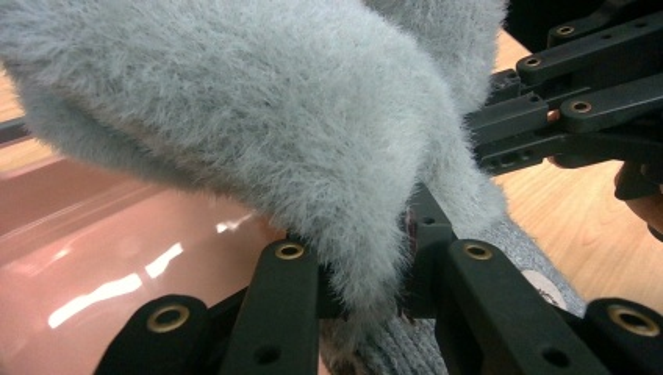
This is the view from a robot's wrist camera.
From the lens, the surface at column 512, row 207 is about 36.5 cm away.
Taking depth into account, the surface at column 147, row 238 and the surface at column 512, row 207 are 35.2 cm apart.
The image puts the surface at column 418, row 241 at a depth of 7.7 cm.
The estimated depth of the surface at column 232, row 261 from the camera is 26.1 cm.
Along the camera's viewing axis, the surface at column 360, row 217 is 7.7 cm out.
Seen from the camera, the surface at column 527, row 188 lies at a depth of 38.6 cm.
